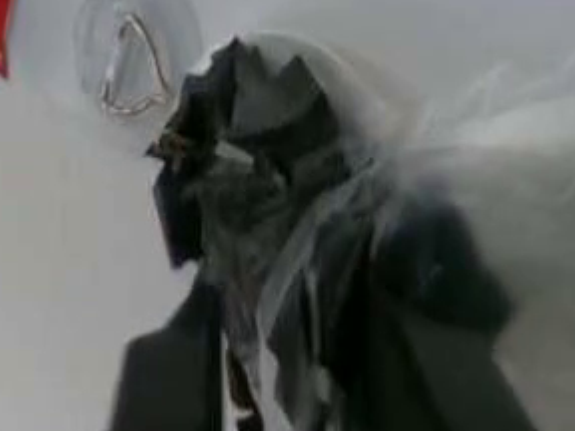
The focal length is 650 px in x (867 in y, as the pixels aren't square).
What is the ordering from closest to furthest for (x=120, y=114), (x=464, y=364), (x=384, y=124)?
(x=464, y=364) → (x=384, y=124) → (x=120, y=114)

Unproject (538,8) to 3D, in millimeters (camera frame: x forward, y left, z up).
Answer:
(149, -52, 32)

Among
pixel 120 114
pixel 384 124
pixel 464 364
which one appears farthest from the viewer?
pixel 120 114

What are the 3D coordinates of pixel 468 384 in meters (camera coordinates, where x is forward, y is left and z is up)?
(0.106, -0.029, -0.020)

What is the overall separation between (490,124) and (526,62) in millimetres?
15

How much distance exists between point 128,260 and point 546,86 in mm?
122

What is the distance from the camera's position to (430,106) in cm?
15.7

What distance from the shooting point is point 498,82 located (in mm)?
153

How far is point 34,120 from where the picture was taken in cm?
20.0

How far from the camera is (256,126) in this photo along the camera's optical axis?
0.15 m

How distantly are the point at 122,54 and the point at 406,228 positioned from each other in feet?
0.30

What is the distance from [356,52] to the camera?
0.16 m

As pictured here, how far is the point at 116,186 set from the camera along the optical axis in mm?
196

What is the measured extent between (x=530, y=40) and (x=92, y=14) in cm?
11.2

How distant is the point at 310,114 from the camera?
150 millimetres

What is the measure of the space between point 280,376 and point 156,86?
7.5 cm

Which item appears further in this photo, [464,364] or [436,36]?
[436,36]

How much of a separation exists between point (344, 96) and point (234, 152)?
0.03 m

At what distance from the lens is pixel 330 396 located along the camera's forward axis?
0.13 meters

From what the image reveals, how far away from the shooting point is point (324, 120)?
0.497ft

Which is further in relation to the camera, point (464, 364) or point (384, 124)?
point (384, 124)

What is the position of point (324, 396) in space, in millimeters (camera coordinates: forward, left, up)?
(134, -7, -28)
